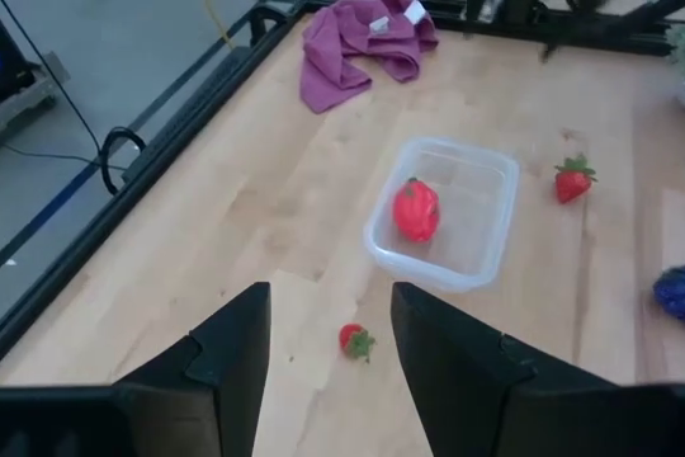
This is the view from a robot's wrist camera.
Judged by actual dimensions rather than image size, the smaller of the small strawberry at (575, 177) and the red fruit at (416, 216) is the small strawberry.
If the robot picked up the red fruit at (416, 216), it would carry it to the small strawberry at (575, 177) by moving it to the right in the frame.
